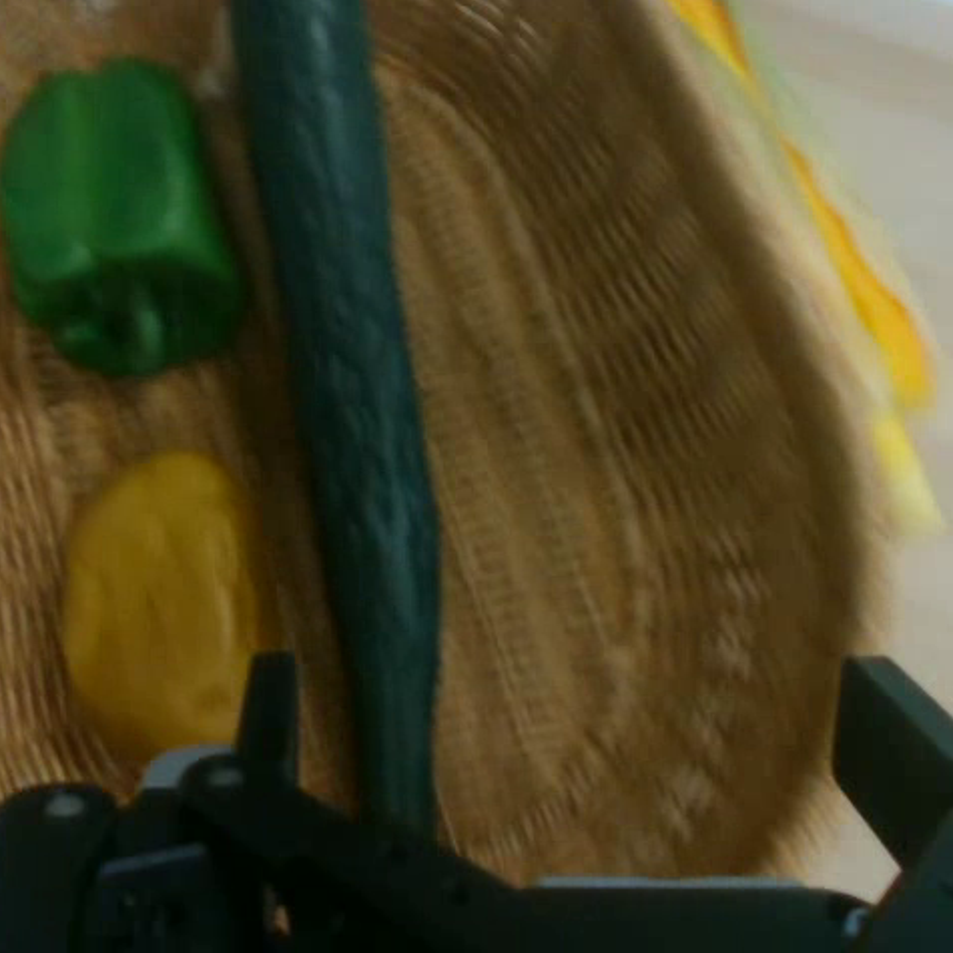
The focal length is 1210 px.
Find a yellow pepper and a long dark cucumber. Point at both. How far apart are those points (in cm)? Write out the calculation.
Yellow pepper: pixel (161, 602), depth ≈ 31.5 cm
Long dark cucumber: pixel (350, 374), depth ≈ 32.4 cm
Gap in the image plane ≈ 7.8 cm
Depth gap = 32.4 - 31.5 = 0.9 cm
Total distance = √(gap in the image plane² + depth gap²) = √(7.8² + 0.9²) = 7.9 cm
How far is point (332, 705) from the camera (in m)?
0.35
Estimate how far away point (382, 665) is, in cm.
32.4
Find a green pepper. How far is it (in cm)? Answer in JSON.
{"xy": [115, 213], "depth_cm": 33.5}
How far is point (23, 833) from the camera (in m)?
0.12
